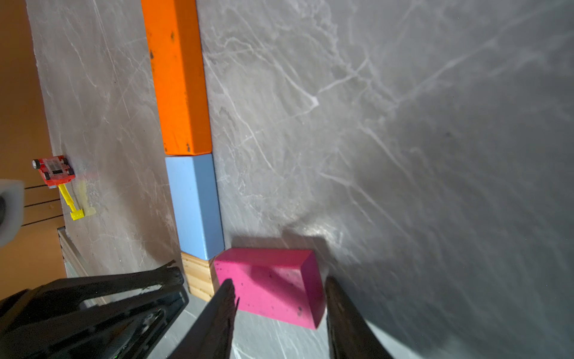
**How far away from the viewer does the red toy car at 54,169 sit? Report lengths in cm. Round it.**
It's roughly 28 cm from the lens.

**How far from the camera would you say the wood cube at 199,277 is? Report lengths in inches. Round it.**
5 in.

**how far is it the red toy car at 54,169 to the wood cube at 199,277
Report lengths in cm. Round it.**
The distance is about 31 cm.

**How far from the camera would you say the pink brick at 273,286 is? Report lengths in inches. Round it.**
Its depth is about 4 in.

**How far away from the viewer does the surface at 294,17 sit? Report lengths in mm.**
Close to 83 mm.

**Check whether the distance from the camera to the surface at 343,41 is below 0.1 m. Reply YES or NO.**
YES

